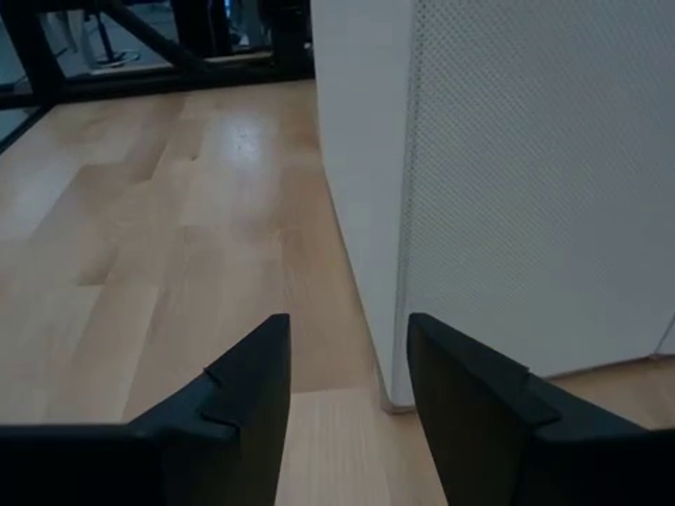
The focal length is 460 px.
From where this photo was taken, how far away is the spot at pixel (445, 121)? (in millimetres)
145 millimetres.
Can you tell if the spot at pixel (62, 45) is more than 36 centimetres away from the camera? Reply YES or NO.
YES.
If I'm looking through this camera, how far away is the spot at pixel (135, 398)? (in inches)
9.6 inches.
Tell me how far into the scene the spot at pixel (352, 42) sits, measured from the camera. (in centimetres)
20.4 centimetres.
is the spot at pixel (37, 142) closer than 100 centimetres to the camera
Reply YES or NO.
YES.
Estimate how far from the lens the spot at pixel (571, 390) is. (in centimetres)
24.4 centimetres.
